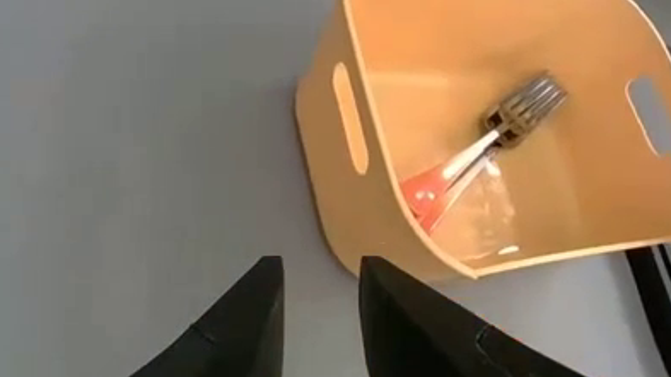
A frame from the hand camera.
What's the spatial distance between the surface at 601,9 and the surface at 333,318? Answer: 0.227 metres.
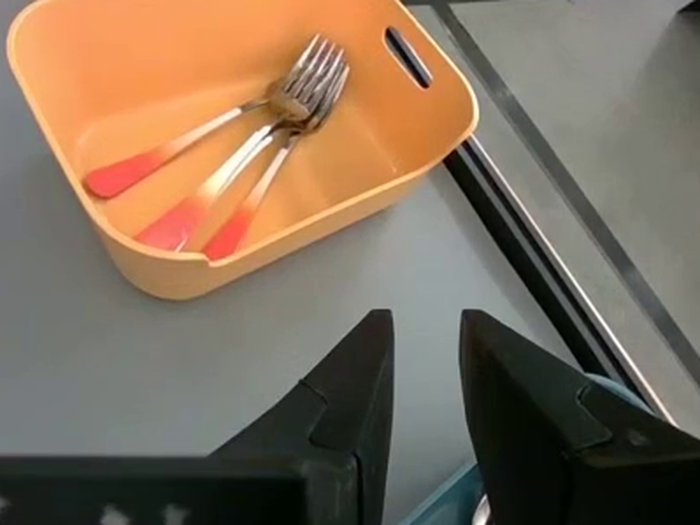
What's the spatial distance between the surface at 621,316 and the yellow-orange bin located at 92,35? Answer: 1.538 metres.
